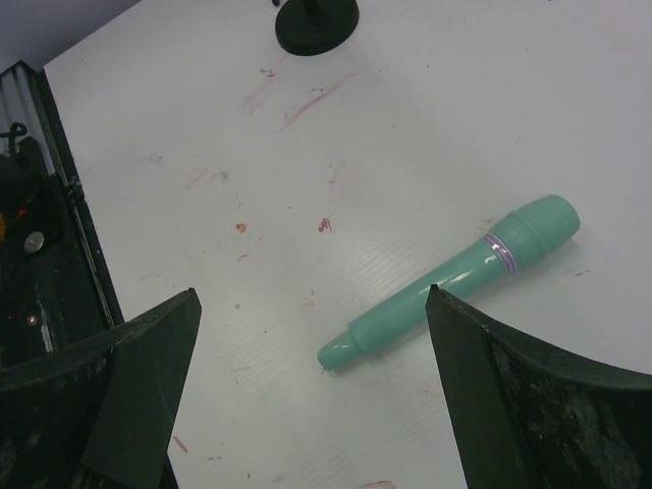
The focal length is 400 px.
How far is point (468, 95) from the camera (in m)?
0.417
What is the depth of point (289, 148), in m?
0.450
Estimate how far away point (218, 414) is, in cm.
35.9
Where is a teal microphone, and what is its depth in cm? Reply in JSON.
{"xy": [535, 229], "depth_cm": 30.7}
